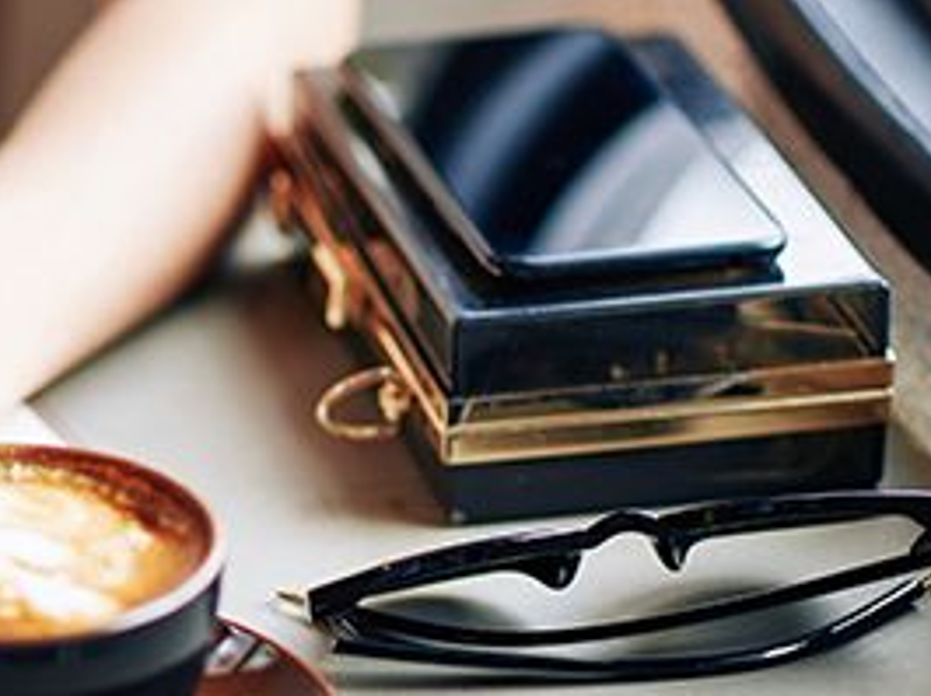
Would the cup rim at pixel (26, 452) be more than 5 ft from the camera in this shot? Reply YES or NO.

NO.

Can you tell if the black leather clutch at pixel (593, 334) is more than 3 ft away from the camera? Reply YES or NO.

YES.

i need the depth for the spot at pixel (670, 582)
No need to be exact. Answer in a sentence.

Its depth is about 4 ft.

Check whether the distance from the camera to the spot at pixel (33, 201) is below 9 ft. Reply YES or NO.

YES.

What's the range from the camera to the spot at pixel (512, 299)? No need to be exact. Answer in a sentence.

The camera is 4 ft from the spot at pixel (512, 299).

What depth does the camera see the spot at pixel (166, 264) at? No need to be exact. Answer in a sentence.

The camera is 5 ft from the spot at pixel (166, 264).

